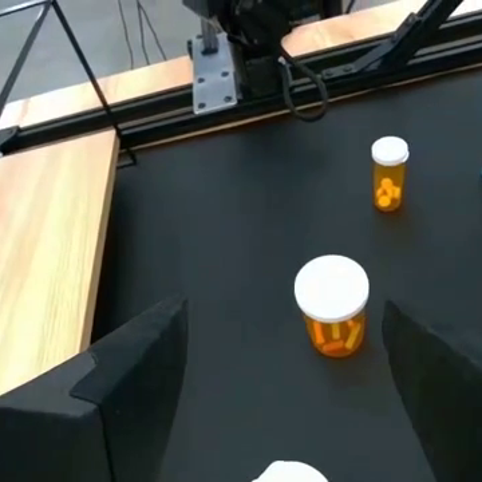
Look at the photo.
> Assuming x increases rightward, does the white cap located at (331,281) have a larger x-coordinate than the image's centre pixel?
Yes
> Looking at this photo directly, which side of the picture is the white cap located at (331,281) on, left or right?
Right
